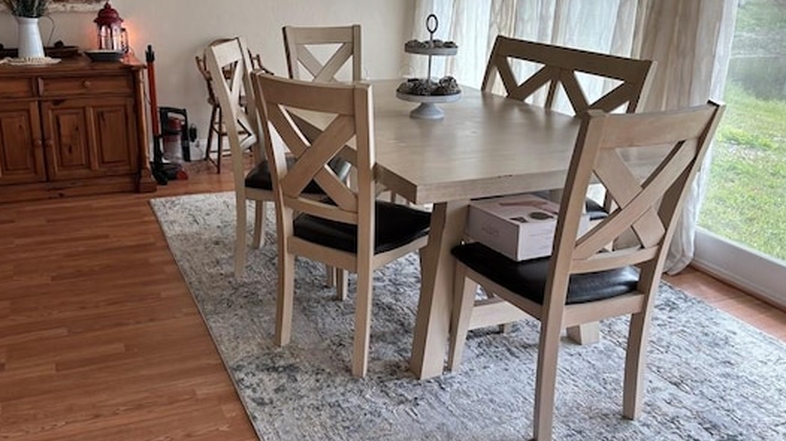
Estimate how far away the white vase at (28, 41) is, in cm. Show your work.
Opposite edges: (29, 17), (31, 59)
Physical size ≈ 25.1 cm
Size in pixels = √((31 - 29)² + (59 - 17)²) = 42 px
Focal length ≈ 670 px
Distance from the camera = focal length × physical size / size in pixels = 670 × 25.1 / 42 = 400.4 cm
